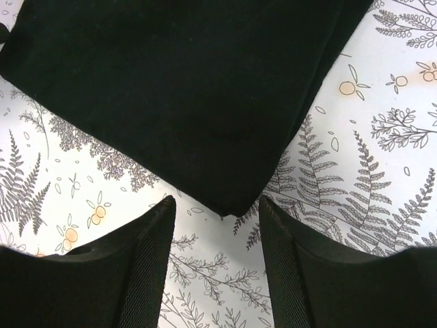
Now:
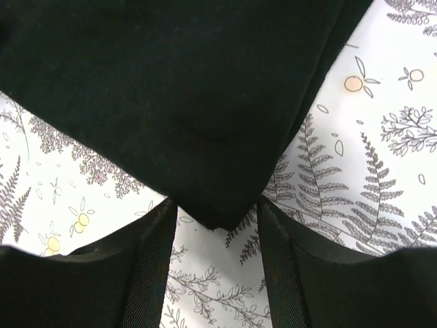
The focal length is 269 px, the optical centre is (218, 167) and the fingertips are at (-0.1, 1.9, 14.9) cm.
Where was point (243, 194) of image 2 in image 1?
[249, 186]
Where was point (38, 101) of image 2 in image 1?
[61, 103]
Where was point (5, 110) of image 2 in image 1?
[27, 111]
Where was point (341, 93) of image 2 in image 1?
[336, 96]
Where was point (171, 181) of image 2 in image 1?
[187, 173]
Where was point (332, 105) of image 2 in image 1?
[329, 107]
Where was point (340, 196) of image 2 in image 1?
[336, 187]
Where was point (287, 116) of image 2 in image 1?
[290, 116]
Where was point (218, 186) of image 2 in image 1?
[227, 179]
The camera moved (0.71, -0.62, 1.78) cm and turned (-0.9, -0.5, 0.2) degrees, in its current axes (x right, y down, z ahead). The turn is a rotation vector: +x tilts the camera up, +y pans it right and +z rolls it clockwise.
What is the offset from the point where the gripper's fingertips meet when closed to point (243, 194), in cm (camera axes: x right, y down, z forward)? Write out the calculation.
In image 1: (249, 186)
Lens distortion: small, but there's too little parallax to triangulate reliably
Depth by eye ~ 15.0 cm
Right of the camera = (x - centre x) * depth / focal length = (243 - 218) * 15.0 / 269 = 1.4 cm
Down from the camera = (y - centre y) * depth / focal length = (194 - 167) * 15.0 / 269 = 1.5 cm
From the fingertips = (right, down, depth) - fingertips = (1.4, 1.5, 15.0) - (-0.1, 1.9, 14.9) = (1.5, -0.4, 0.1) cm
Would closing now pinch that exact spot? yes
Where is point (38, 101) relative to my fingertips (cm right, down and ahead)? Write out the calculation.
In image 1: (61, 103)
Lens distortion: small
Without the rotation = (61, 103) rotated by (0.9, 0.5, -0.2) degrees = (63, 99)
Shift in x = 63 - 38 = 25 px
Pixels from centre = 63 - 218 = -155 px
Depth = (focal length * move right - pixels from centre * move ahead) / shift = (269 * 0.71 - (-155) * 1.78) / 25 = (190.99 - (-275.9)) / 25 = 466.89 / 25 = 18.7 cm
Right of the camera ~ -12.7 cm
Down from the camera ~ -4.6 cm
From the fingertips = (right, down, depth) - fingertips = (-12.7, -4.6, 18.7) - (-0.1, 1.9, 14.9) = (-12.6, -6.5, 3.8) cm
Would closing now pinch that exact spot? no
